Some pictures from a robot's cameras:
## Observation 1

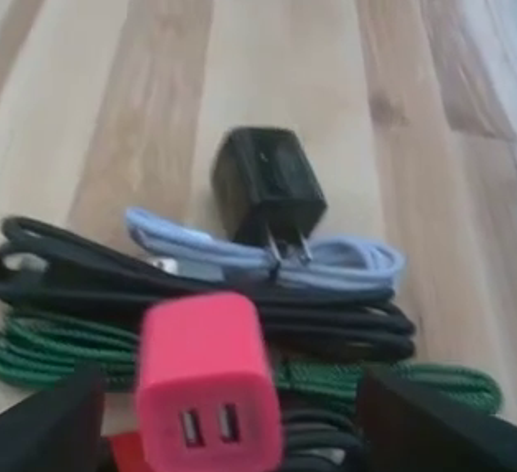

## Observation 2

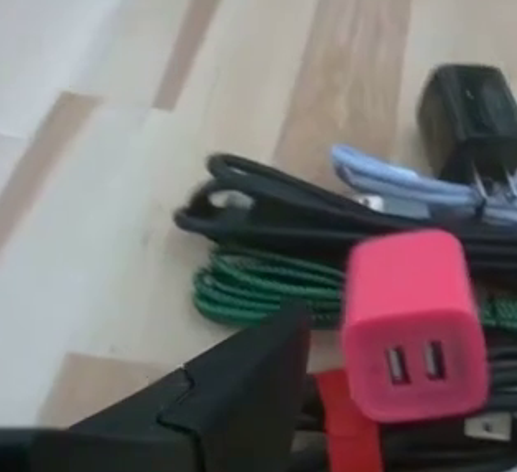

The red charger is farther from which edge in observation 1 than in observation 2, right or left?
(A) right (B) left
(A)
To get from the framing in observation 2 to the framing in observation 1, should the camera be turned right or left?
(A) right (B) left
(A)
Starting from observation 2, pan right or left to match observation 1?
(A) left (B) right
(B)
